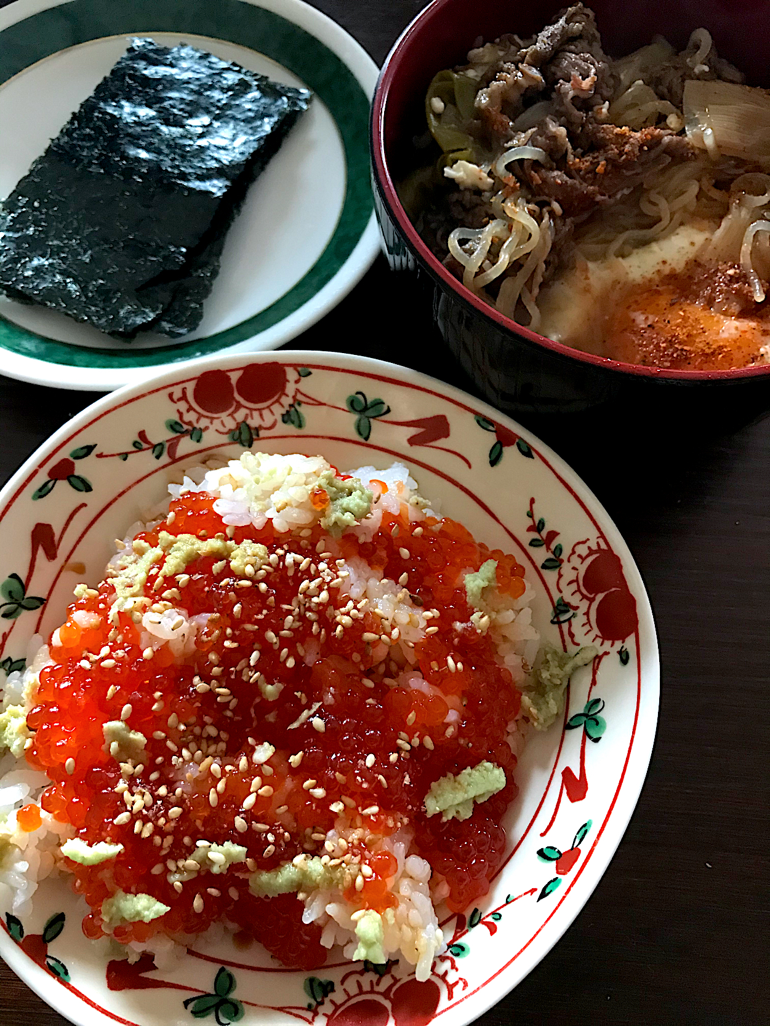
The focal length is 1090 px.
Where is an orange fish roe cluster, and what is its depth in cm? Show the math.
Location: (273, 723)
Opposite edges: (18, 814), (524, 588)
Apparent size = √((524 - 18)² + (814 - 588)²) = 554 px
Actual size ≈ 15.0 cm
Depth = focal length × actual size / apparent size = 1090 × 15.0 / 554 = 29.5 cm
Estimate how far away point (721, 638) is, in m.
0.340
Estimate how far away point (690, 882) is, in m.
0.316
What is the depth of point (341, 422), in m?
0.339
